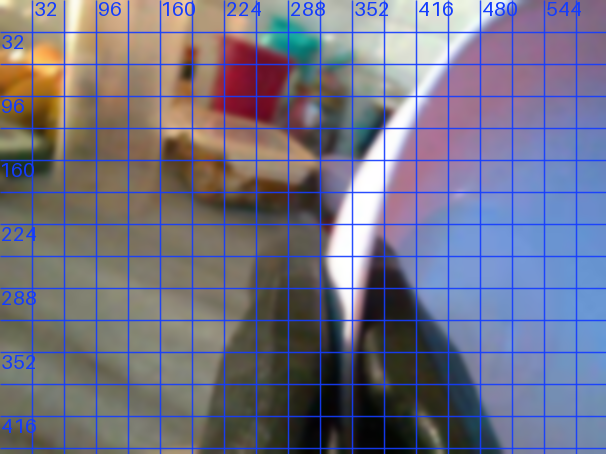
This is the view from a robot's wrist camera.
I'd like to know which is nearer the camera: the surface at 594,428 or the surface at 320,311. The surface at 320,311
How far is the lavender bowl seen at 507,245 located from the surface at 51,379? Approx. 21.3 centimetres
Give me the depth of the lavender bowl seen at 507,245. Approx. 13.4 centimetres
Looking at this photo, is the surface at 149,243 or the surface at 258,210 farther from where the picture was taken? The surface at 258,210
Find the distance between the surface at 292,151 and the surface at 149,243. Approx. 20.0 centimetres
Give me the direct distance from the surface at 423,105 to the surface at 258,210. Approx. 45.0 centimetres
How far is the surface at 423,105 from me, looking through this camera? Approx. 6.9 centimetres
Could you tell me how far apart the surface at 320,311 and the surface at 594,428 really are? Approx. 13.3 centimetres
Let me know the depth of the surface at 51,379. Approx. 20.8 centimetres
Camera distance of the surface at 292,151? Approx. 48.8 centimetres
